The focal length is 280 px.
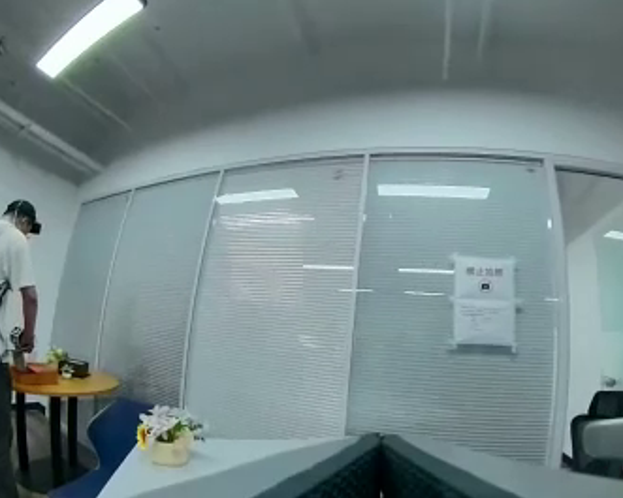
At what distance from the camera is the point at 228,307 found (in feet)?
6.02

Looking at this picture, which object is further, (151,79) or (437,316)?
(151,79)

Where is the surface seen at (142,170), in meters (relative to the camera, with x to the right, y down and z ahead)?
(-1.736, -0.827, 2.822)

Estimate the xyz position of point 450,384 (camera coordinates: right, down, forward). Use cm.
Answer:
(67.2, 66.7, 118.0)

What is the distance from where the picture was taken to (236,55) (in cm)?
268.7

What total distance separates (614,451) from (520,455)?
1.546 feet

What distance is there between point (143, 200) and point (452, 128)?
266.5cm

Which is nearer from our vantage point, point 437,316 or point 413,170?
point 437,316

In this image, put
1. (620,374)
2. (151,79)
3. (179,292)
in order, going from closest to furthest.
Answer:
(620,374) → (179,292) → (151,79)

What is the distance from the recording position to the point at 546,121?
56.34 inches

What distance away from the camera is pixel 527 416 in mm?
975

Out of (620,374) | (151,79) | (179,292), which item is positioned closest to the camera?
(620,374)

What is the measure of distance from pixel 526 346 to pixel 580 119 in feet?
5.32

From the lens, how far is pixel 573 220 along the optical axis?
1250mm

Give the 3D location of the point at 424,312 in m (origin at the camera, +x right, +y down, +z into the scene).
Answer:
(0.574, 0.325, 1.349)

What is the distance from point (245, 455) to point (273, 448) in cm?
14.8

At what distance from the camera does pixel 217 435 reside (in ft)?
5.21

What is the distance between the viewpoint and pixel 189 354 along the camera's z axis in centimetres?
185.4

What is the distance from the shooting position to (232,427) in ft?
5.12

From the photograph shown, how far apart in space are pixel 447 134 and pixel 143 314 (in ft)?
8.40

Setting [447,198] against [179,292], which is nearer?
[447,198]

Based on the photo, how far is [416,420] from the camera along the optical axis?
1182 millimetres

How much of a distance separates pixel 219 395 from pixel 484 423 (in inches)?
61.62
